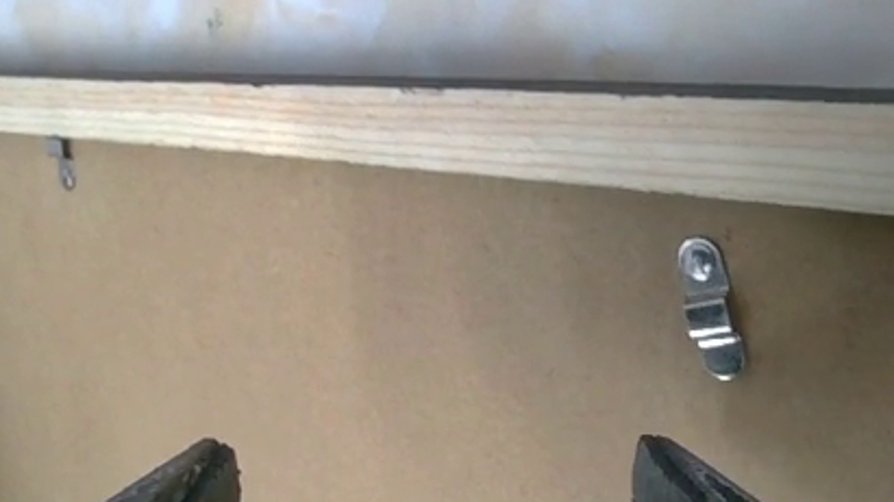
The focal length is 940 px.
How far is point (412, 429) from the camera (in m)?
0.21
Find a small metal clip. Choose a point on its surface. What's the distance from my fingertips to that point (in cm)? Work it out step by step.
Where the fingertips would meet: at (434, 457), depth ≈ 14.9 cm
Small metal clip: at (699, 257), depth ≈ 15.5 cm
Ahead = object depth − fingertip depth = 15.5 − 14.9 = 0.6 cm
Right of the fingertips ≈ 4.3 cm
Down from the fingertips ≈ -3.2 cm
Distance = √(ahead² + right² + down²) = √(0.6² + 4.3² + (-3.2)²) = 5.4 cm
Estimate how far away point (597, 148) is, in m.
0.15
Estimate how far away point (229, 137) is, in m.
0.20
